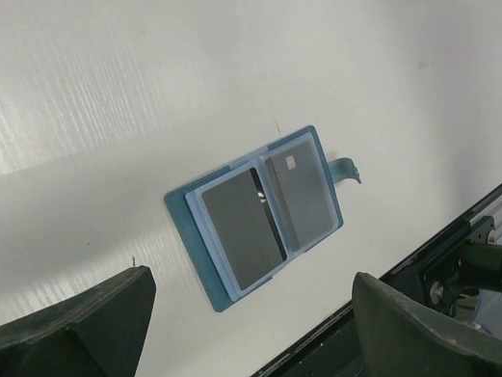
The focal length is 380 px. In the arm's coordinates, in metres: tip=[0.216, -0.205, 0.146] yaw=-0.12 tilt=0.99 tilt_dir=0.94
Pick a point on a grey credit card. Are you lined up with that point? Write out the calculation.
Grey credit card: at (236, 204)
Spot straight below the gripper: (140, 245)
Gap right in the image ≈ 0.072 m
Gap up in the image ≈ 0.029 m
Image right, in the arm's axes = (cos(yaw), sin(yaw)) = (cos(-0.12), sin(-0.12)) = (0.993, -0.120)
Image up, in the arm's axes = (-sin(yaw), cos(yaw)) = (0.120, 0.993)
Move = gap right × image right + gap up × image up = 0.072 × (0.993, -0.120) + 0.029 × (0.120, 0.993) = (0.075, 0.020) m
Goal = tip + move = (0.216, -0.205) + (0.075, 0.020) = (0.291, -0.185) m
Length of the move = √(0.075² + 0.020²) = 0.078 m
Lined up (within 0.02 m)? 0.078 ≥ 0.02, so no
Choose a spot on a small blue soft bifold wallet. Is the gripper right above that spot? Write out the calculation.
Small blue soft bifold wallet: at (255, 212)
Spot straight below the gripper: (140, 245)
Gap right in the image ≈ 0.090 m
Gap up in the image ≈ 0.023 m
Image right, in the arm's axes = (cos(yaw), sin(yaw)) = (cos(-0.12), sin(-0.12)) = (0.993, -0.120)
Image up, in the arm's axes = (-sin(yaw), cos(yaw)) = (0.120, 0.993)
Move = gap right × image right + gap up × image up = 0.090 × (0.993, -0.120) + 0.023 × (0.120, 0.993) = (0.092, 0.012) m
Goal = tip + move = (0.216, -0.205) + (0.092, 0.012) = (0.308, -0.193) m
Length of the move = √(0.092² + 0.012²) = 0.093 m
Lined up (within 0.02 m)? 0.093 ≥ 0.02, so no
